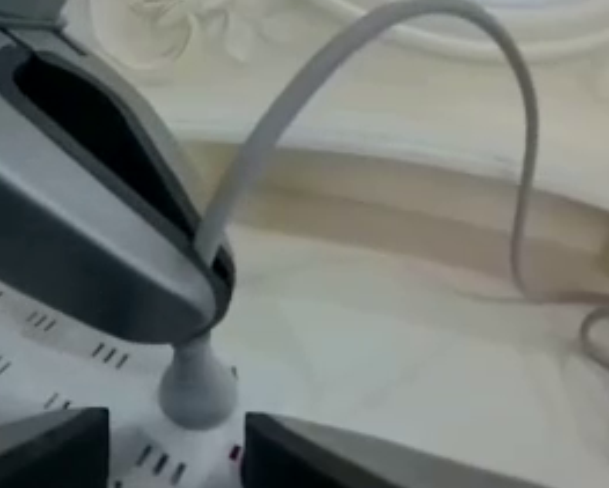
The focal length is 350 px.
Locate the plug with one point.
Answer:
(193, 385)

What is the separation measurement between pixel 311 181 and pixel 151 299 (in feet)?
0.841

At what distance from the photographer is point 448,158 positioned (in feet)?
0.665

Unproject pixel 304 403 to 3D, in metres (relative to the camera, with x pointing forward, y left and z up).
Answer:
(0.159, -0.003, -0.074)

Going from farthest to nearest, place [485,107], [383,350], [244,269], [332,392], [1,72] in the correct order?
[485,107]
[244,269]
[383,350]
[332,392]
[1,72]

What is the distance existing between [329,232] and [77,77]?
22.0cm

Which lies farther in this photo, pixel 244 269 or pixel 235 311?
pixel 244 269

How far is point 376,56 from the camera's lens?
0.275 meters

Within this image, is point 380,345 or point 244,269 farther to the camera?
point 244,269

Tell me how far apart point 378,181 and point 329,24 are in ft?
0.454

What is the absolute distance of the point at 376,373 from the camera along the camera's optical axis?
181mm

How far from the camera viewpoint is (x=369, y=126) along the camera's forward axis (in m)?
0.210

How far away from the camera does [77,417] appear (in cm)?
6.1

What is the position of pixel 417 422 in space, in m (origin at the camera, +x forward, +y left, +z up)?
(0.160, -0.056, -0.081)

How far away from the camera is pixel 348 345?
19.4 cm

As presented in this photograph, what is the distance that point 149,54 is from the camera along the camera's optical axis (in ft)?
0.947

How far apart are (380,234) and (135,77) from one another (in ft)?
0.909

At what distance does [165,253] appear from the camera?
0.292 feet
